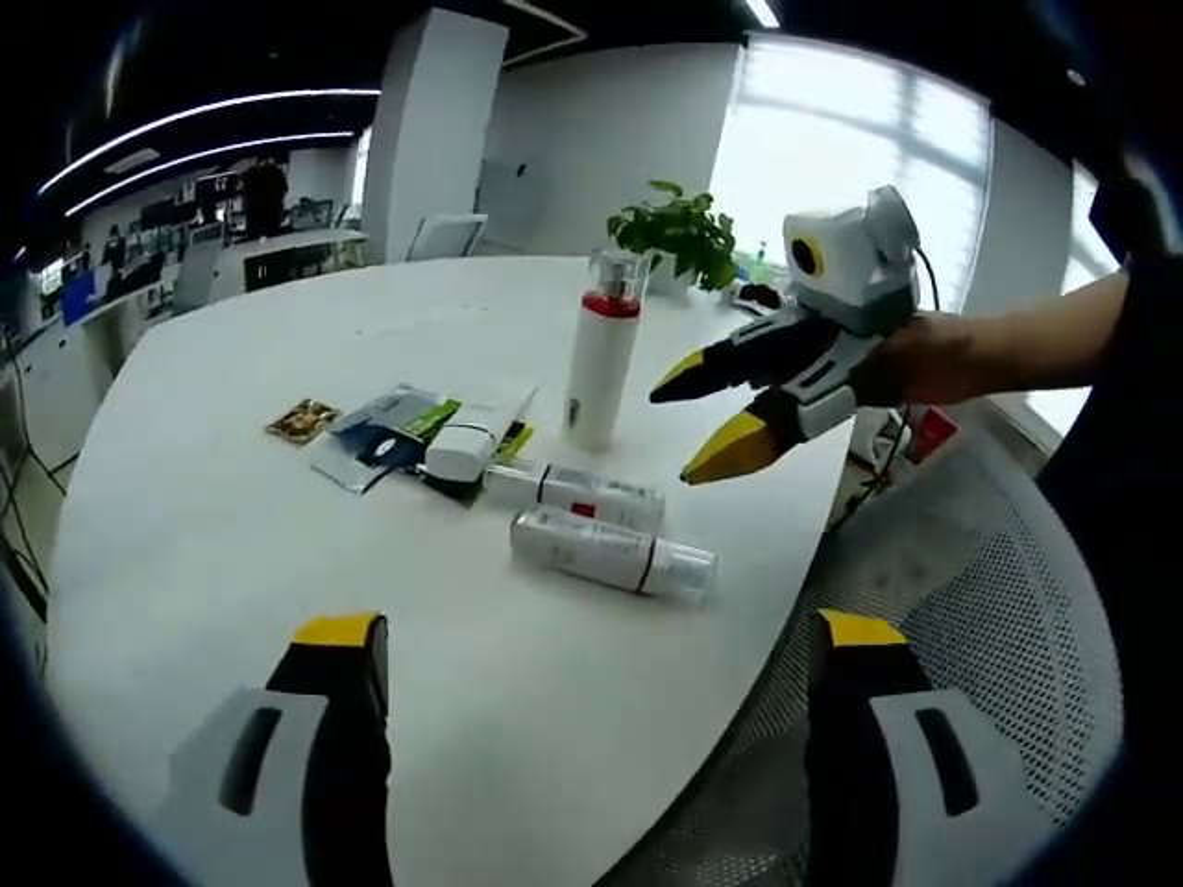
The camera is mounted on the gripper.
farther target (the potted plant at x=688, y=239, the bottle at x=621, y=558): The potted plant
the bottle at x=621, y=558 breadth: 3.4 cm
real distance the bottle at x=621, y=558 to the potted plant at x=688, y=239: 94.0 cm
